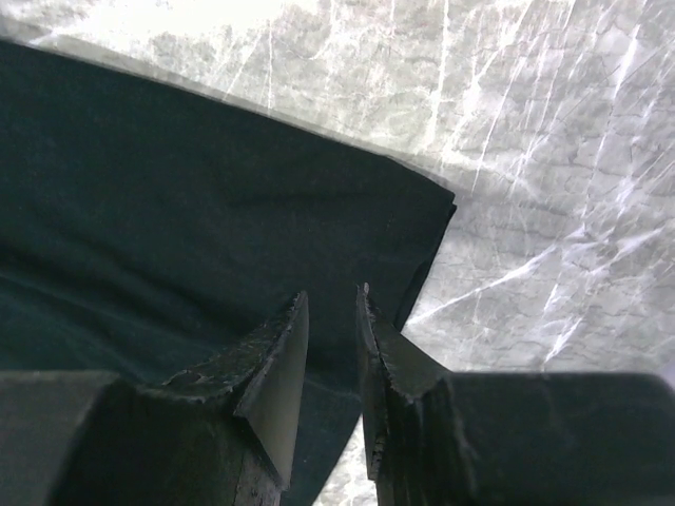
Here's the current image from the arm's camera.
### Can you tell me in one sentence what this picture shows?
A dark, folded piece of fabric lies on a scuffed, shiny grey surface, with the two black fingers of a gripper reaching in from the bottom of the view.

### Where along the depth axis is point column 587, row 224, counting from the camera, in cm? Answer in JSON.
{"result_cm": 19.5}

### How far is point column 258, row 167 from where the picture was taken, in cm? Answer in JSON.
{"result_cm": 19.9}

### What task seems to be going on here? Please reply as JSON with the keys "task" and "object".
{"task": "possibly handling or folding fabric with a gripper", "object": "dark cloth"}

